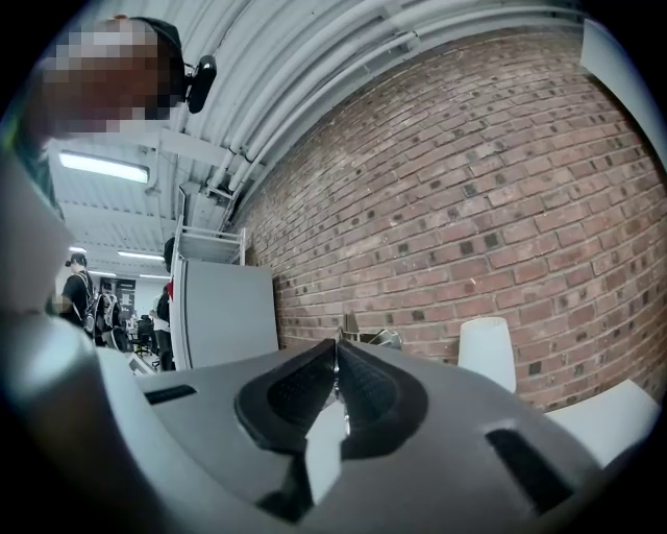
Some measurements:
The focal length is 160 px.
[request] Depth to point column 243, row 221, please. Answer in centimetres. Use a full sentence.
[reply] The camera is separated from point column 243, row 221 by 170.8 cm.
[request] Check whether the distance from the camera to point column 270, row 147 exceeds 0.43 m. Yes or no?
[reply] Yes
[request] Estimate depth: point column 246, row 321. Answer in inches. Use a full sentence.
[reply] Point column 246, row 321 appears at a camera distance of 30.0 in.
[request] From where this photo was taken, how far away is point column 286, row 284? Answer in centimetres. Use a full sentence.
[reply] Point column 286, row 284 appears at a camera distance of 97.2 cm.
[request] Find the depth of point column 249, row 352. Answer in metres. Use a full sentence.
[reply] Point column 249, row 352 sits 0.720 m from the camera.
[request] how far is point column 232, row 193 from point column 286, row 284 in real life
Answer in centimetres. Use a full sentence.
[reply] As the crow flies, point column 286, row 284 to point column 232, row 193 is 140.0 cm.
